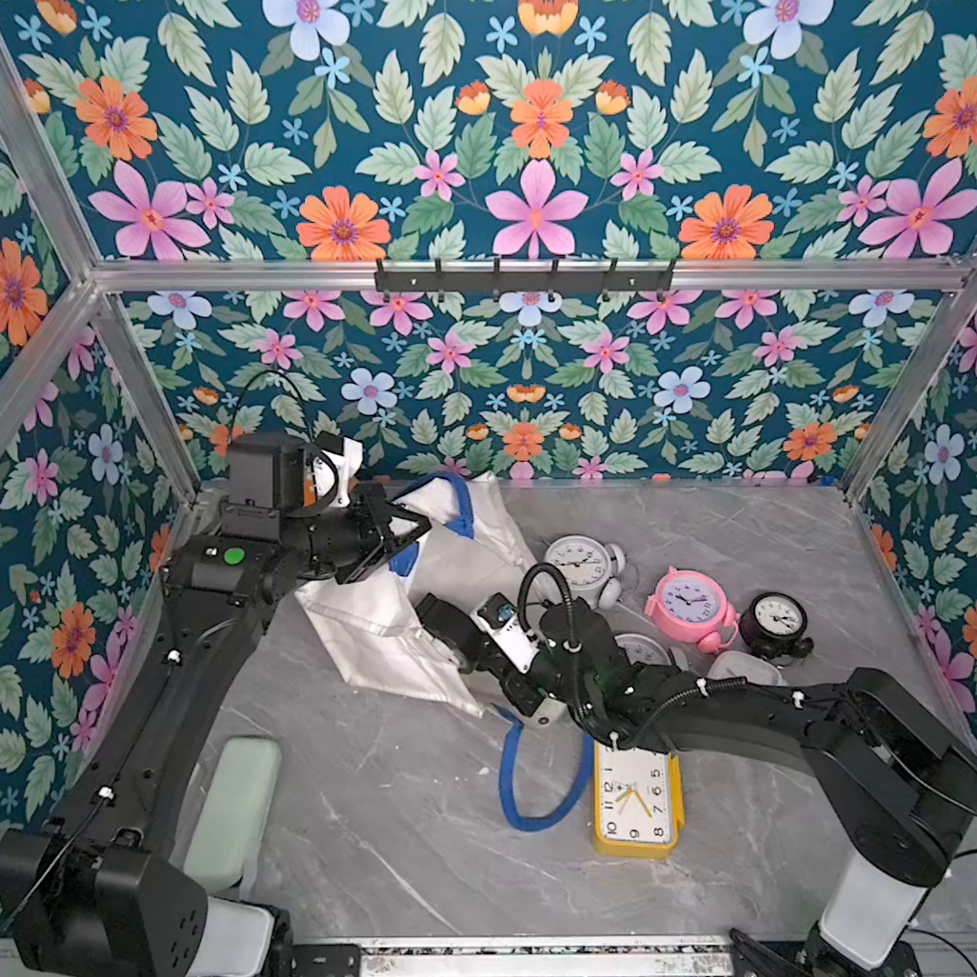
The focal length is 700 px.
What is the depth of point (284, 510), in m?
0.582
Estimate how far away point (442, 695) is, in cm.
81.4
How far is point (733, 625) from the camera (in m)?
1.045
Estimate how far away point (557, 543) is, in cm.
108.5
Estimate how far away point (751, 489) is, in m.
1.238
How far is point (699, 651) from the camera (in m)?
1.015
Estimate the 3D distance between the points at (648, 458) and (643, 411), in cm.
10.7
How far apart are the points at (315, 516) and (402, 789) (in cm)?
43.4
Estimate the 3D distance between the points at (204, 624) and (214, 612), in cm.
1.1
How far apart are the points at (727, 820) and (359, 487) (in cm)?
61.8
